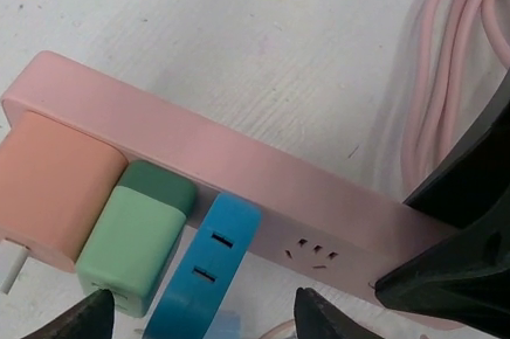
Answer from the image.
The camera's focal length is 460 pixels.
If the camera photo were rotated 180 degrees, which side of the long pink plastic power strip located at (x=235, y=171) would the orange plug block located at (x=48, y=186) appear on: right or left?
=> Right.
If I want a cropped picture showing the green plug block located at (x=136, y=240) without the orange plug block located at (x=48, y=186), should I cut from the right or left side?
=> Left.
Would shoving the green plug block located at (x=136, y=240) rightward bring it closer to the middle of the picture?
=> Yes.
